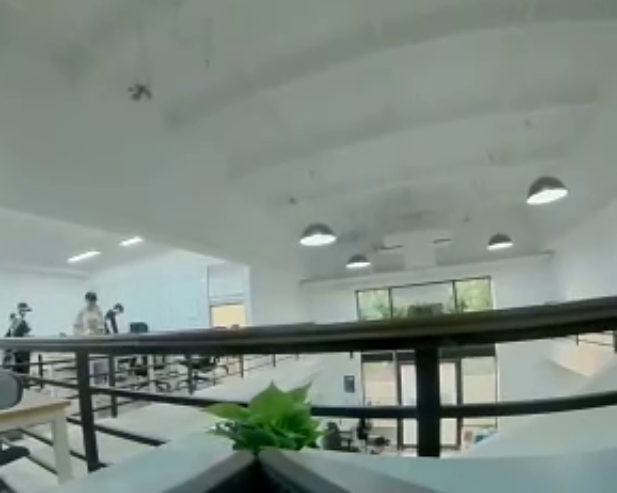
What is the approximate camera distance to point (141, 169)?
3.677 m

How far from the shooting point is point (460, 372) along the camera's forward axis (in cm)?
740.7

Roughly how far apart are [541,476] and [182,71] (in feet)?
13.095

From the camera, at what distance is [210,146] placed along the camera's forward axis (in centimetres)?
470.6

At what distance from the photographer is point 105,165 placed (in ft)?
10.514

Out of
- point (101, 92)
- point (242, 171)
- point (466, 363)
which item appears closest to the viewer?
point (101, 92)

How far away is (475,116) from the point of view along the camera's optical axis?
421.9 cm

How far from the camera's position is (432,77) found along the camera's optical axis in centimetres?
371.8

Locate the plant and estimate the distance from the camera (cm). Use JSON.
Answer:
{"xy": [267, 419], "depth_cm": 40.2}

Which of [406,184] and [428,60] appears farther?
[406,184]

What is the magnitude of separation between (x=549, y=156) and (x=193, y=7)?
548.6 centimetres

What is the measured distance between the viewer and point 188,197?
4.476m

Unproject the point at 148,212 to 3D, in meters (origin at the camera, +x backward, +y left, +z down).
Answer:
(-3.793, 1.998, -0.476)

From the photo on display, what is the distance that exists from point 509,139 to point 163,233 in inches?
207.64

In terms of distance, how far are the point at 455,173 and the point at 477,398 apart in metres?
5.413

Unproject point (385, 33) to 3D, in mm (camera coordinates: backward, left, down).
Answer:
(-3110, -824, -2195)

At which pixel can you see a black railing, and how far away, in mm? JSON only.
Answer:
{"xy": [432, 336], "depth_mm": 739}

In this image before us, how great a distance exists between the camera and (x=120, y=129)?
10.974ft

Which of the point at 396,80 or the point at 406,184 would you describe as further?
the point at 406,184
